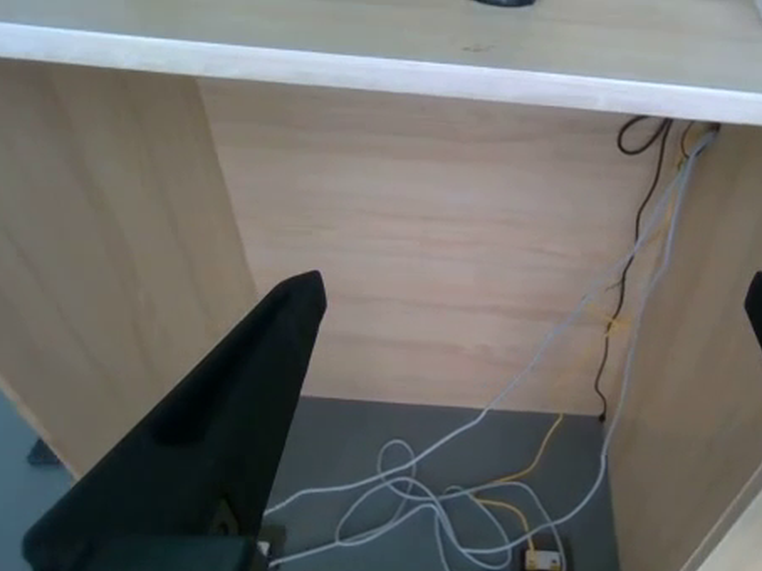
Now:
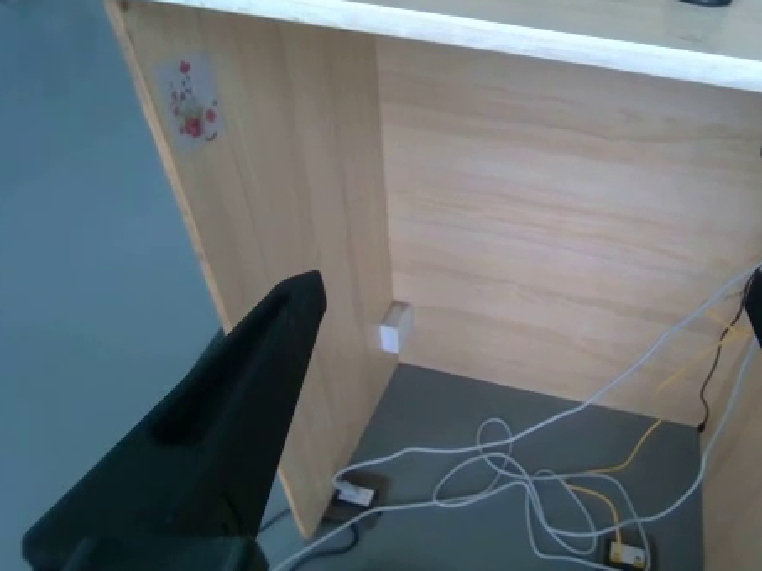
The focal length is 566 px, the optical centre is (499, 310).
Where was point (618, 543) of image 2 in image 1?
[532, 550]
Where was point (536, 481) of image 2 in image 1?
[443, 500]
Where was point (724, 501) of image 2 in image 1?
[628, 491]
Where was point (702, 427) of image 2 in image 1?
[603, 417]
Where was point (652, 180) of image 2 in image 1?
[514, 180]
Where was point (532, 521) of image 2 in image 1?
[444, 544]
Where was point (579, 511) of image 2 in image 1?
[491, 524]
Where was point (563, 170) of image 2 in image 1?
[422, 178]
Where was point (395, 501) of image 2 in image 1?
[292, 550]
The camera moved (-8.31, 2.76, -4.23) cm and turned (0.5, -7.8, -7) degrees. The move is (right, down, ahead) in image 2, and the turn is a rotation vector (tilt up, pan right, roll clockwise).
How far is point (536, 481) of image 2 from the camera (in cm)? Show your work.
Same point in image 1: (443, 500)
Lens distortion: small
With the camera's turn undone = (443, 500) rotated by (-0.5, 7.8, 7) degrees = (497, 501)
Parallax in x = 497 − 536 = -39 px
Pixels from centre = 497 − 499 = -2 px
Depth = (focal length × move right − pixels from centre × move ahead) / parallax = (566 × (-8.31) − (-2) × (-4.23)) / (-39) = (-4703.46 − 8.46) / (-39) = -4711.92 / (-39) = 120.8 cm
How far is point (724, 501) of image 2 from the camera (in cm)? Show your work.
Same point in image 1: (628, 491)
Lens distortion: small
With the camera's turn undone = (628, 491) rotated by (-0.5, 7.8, 7) degrees = (688, 523)
Parallax in x = 688 − 724 = -36 px
Pixels from centre = 688 − 499 = 189 px
Depth = (focal length × move right − pixels from centre × move ahead) / parallax = (566 × (-8.31) − 189 × (-4.23)) / (-36) = (-4703.46 − (-799.47)) / (-36) = -3903.99 / (-36) = 108.4 cm
